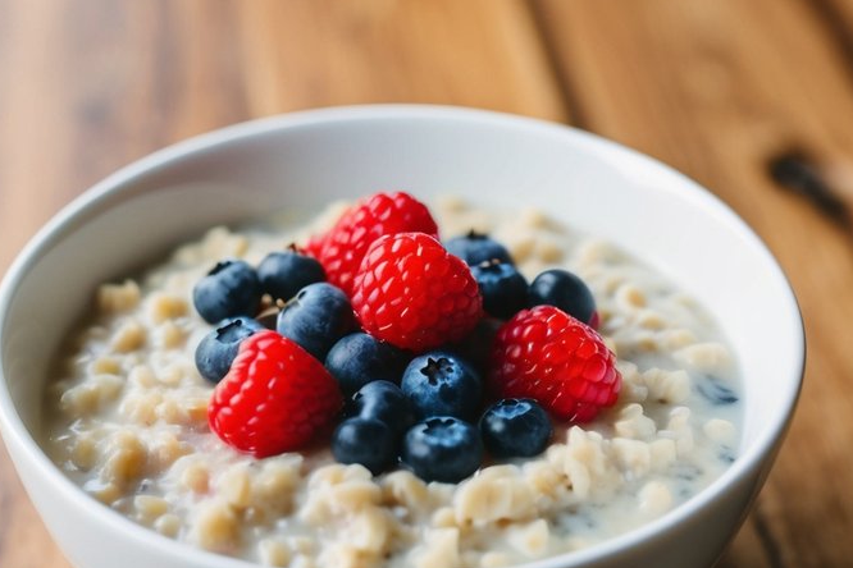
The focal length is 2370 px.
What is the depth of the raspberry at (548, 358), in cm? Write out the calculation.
Edge pixels: (495, 337), (621, 390)
Actual size: about 2.3 cm
Size in pixels = sqrt((621 - 495)^2 + (390 - 337)^2) = 137 px
Distance = focal length * actual size / size in pixels = 2370 * 2.3 / 137 = 39.8 cm
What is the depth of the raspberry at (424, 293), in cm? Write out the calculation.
Edge pixels: (351, 297), (482, 297)
Actual size: about 2.2 cm
Size in pixels = 482 - 351 = 131 px
Distance = focal length * actual size / size in pixels = 2370 * 2.2 / 131 = 39.8 cm
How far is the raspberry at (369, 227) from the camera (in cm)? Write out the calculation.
Edge pixels: (324, 275), (427, 207)
Actual size: about 2.2 cm
Size in pixels = sqrt((427 - 324)^2 + (275 - 207)^2) = 123 px
Distance = focal length * actual size / size in pixels = 2370 * 2.2 / 123 = 42.4 cm
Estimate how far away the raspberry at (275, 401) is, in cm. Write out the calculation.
Edge pixels: (300, 346), (238, 452)
Actual size: about 2.0 cm
Size in pixels = sqrt((300 - 238)^2 + (452 - 346)^2) = 123 px
Distance = focal length * actual size / size in pixels = 2370 * 2.0 / 123 = 38.5 cm
